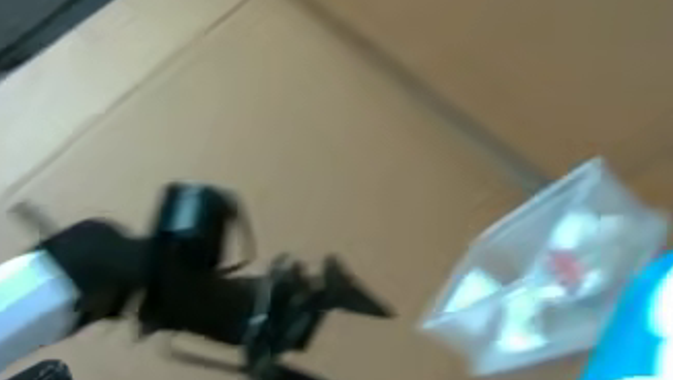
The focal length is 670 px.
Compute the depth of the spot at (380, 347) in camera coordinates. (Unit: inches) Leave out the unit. 40.0
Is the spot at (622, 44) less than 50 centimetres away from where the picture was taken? no
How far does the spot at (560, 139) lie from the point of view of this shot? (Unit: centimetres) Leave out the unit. 92.9
